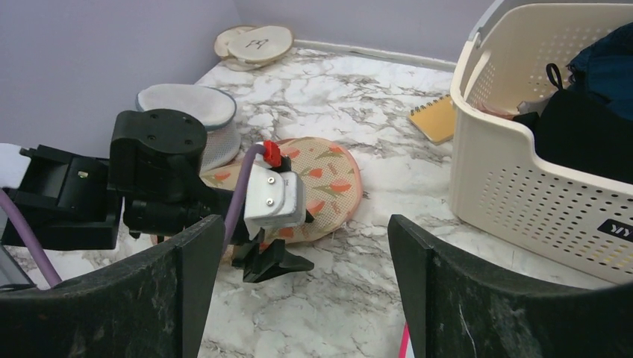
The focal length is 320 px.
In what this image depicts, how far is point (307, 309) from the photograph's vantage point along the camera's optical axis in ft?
1.314

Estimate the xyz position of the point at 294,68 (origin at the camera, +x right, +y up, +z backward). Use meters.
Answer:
(-0.056, 0.260, -0.742)

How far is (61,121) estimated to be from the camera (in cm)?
62.6

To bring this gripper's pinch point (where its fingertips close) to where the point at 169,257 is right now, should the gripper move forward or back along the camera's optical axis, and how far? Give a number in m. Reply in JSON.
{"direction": "back", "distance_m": 0.055}

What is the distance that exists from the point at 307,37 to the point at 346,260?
61.3 cm

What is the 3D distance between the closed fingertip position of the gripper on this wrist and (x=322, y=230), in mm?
267

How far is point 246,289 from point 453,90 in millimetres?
347

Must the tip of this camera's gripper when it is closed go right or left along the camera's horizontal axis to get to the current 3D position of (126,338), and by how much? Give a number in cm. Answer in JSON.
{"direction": "left", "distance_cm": 3.7}

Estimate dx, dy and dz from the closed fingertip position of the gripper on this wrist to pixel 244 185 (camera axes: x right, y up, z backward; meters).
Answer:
(-0.056, 0.015, -0.125)

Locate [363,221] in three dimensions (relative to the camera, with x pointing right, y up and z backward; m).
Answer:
(0.063, -0.057, -0.461)

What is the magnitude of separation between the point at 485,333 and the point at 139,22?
0.834 meters

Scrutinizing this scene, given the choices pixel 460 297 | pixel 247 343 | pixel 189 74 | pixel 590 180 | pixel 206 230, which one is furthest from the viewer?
pixel 189 74

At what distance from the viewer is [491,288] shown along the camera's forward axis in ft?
0.214

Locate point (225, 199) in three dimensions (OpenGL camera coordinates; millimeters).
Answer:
(-87, -17, -299)

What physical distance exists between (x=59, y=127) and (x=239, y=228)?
0.570 metres

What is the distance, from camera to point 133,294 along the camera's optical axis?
0.075 metres

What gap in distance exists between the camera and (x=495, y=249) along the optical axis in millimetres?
397

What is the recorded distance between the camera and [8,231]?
0.811 feet

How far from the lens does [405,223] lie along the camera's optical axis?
0.420ft

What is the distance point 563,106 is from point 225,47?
0.714 metres

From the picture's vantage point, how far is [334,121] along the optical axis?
603 millimetres

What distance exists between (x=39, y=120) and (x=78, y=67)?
123 millimetres

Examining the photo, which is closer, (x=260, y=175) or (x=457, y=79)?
(x=260, y=175)

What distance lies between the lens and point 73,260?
20.83 inches

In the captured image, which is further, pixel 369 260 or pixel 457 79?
pixel 369 260

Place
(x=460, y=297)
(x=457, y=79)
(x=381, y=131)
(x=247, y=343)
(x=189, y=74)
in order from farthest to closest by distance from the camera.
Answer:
(x=189, y=74)
(x=381, y=131)
(x=247, y=343)
(x=457, y=79)
(x=460, y=297)
